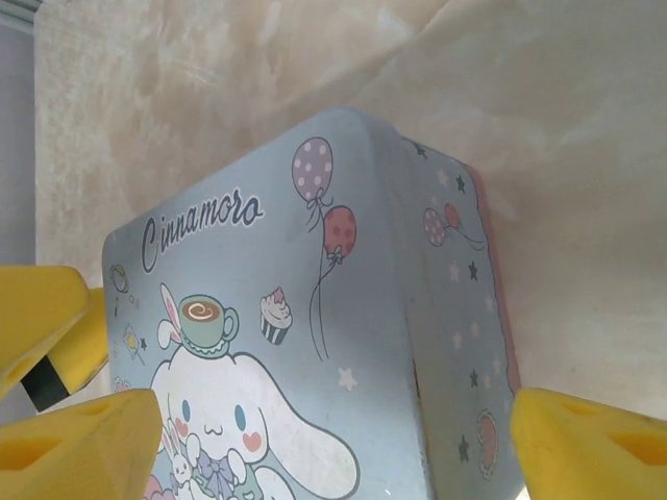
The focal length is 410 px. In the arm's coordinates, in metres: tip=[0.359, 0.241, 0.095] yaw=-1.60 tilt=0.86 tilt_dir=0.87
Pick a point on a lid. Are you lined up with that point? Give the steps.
Lid: at (302, 313)
Spot straight below the gripper: (356, 401)
Error right in the picture ≈ -0.017 m
Error up in the picture ≈ 0.021 m
Picture right, in the arm's axes = (cos(yaw), sin(yaw)) = (cos(-1.60), sin(-1.60)) = (-0.029, -1.000)
Picture up, in the arm's axes = (-sin(yaw), cos(yaw)) = (1.000, -0.029)
Move = error right × picture right + error up × picture up = -0.017 × (-0.029, -1.000) + 0.021 × (1.000, -0.029) = (0.021, 0.016) m
Goal = tip + move = (0.359, 0.241) + (0.021, 0.016) = (0.380, 0.257) m
Length of the move = √(0.021² + 0.016²) = 0.026 m
Lined up (within 0.02 m)? 0.026 ≥ 0.02, so no
